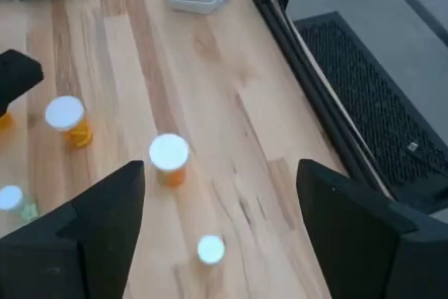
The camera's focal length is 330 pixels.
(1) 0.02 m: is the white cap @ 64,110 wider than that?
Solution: yes
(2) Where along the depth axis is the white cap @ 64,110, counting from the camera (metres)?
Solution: 0.40
